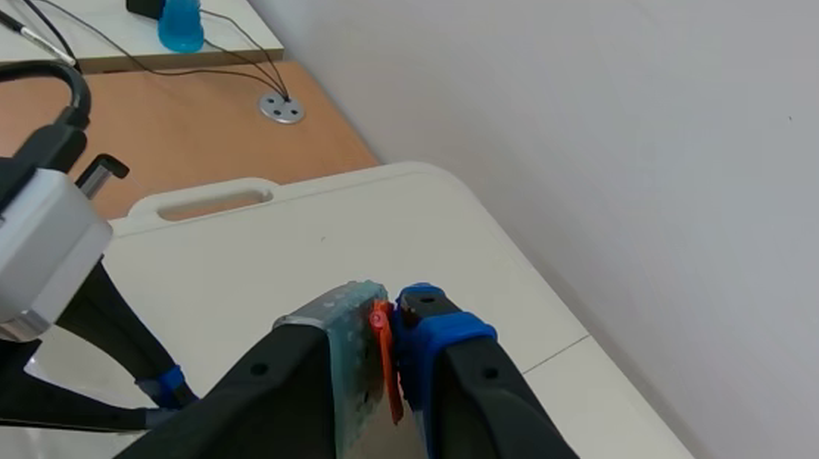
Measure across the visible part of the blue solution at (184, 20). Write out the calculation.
Real size ≈ 6.2 cm
Edges: (159, 20), (201, 20)
Size in the image = 201 - 159 = 42 px
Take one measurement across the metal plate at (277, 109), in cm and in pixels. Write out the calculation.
Real size ≈ 7.1 cm
Edges: (260, 102), (304, 115)
Size in the image = sqrt((304 - 260)^2 + (115 - 102)^2) = 46 px
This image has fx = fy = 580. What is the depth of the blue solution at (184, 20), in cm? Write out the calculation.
Depth = focal length * real size / size in the image = 580 * 6.2 / 42 = 85.6 cm
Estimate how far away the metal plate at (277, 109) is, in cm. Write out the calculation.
Depth = focal length * real size / size in the image = 580 * 7.1 / 46 = 89.5 cm
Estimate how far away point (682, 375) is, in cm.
68.6
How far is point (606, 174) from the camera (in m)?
0.670
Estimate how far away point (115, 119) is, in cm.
78.5
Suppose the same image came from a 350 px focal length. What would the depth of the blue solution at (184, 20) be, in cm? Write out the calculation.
Depth = focal length * real size / size in the image = 350 * 6.2 / 42 = 51.7 cm
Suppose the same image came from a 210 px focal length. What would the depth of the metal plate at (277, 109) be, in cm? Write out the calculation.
Depth = focal length * real size / size in the image = 210 * 7.1 / 46 = 32.4 cm
